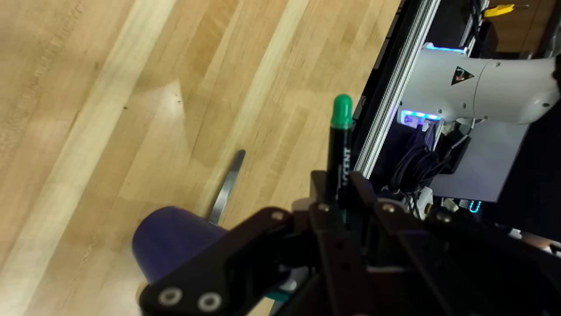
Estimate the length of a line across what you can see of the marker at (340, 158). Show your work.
Real size ≈ 1.0 cm
Edges: (327, 157), (350, 159)
Size in the image = sqrt((350 - 327)^2 + (159 - 157)^2) = 23 px
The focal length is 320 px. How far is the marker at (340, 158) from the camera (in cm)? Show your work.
Depth = focal length * real size / size in the image = 320 * 1.0 / 23 = 13.9 cm
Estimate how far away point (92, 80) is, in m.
0.237
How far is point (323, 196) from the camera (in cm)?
13.8
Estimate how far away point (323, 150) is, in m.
0.460
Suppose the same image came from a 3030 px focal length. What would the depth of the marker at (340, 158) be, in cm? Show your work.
Depth = focal length * real size / size in the image = 3030 * 1.0 / 23 = 131.7 cm
